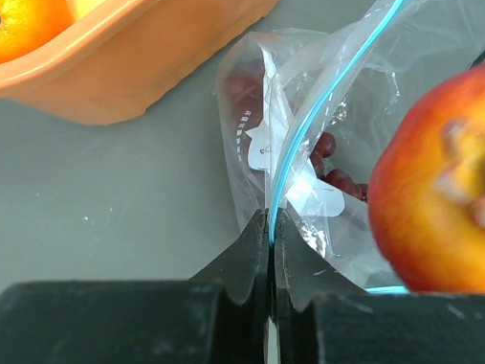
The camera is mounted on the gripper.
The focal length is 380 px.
whats the distance gripper tips -> the orange at pixel (12, 6)
A. 0.10 m
B. 0.16 m
-> B.
